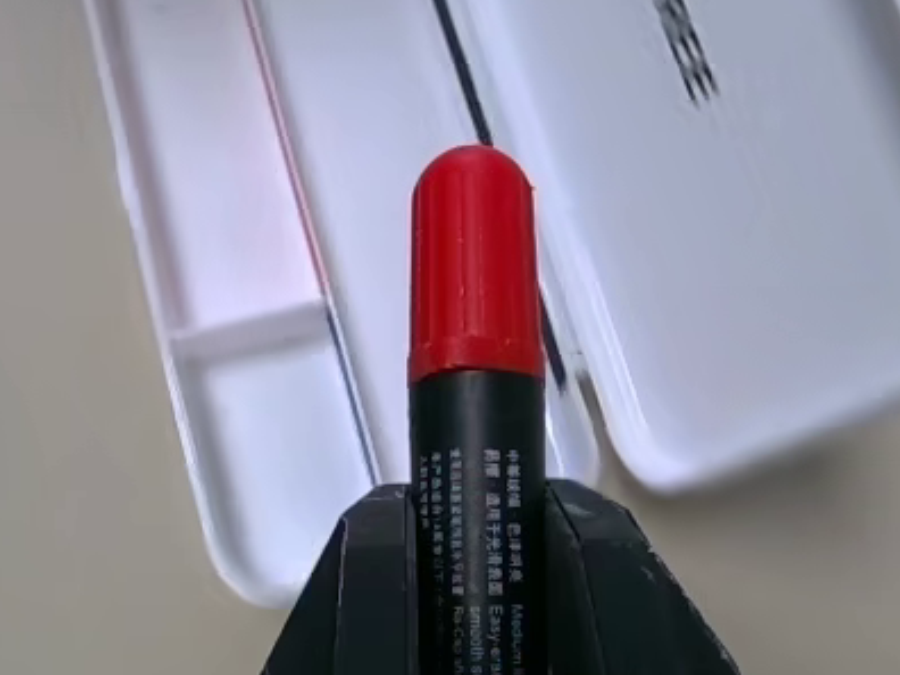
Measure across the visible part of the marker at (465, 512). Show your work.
True size ≈ 1.6 cm
Edge pixels: (417, 512), (542, 512)
Size in pixels = 542 - 417 = 125 px
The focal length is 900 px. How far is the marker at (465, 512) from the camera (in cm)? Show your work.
Depth = focal length · true size / size in pixels = 900 · 1.6 / 125 = 11.5 cm
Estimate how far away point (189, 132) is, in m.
0.21
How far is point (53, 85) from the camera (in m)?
0.21
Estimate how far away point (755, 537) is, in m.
0.21
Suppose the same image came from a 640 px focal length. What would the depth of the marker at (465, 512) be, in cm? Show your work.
Depth = focal length · true size / size in pixels = 640 · 1.6 / 125 = 8.2 cm
